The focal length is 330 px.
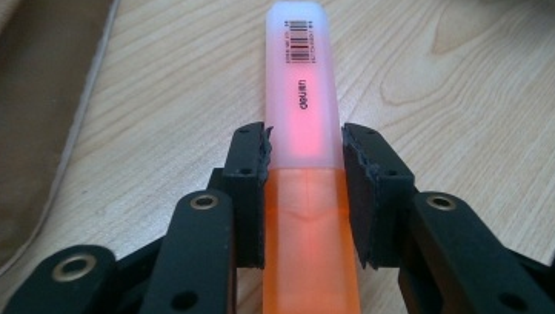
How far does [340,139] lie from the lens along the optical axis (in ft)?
0.324

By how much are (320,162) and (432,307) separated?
43mm

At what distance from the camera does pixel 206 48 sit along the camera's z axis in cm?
14.6

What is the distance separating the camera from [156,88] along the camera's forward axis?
13.3 centimetres

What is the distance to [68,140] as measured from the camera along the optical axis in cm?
11.7

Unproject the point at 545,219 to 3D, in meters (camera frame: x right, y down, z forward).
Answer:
(0.096, 0.022, 0.117)

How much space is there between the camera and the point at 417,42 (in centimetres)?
15.8

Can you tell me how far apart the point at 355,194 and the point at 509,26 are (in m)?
0.150

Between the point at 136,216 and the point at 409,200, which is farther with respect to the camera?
the point at 136,216

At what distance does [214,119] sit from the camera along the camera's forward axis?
0.420 ft

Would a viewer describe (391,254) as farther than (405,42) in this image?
No

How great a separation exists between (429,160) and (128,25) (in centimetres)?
14.1

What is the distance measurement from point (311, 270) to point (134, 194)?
0.217 feet

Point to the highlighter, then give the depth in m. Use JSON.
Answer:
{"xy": [306, 165], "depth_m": 0.090}

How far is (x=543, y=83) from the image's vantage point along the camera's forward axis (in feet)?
0.493

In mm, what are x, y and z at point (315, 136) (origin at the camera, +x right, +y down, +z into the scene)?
(11, -6, 95)

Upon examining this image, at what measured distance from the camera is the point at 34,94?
0.108 metres

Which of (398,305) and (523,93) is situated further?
(523,93)
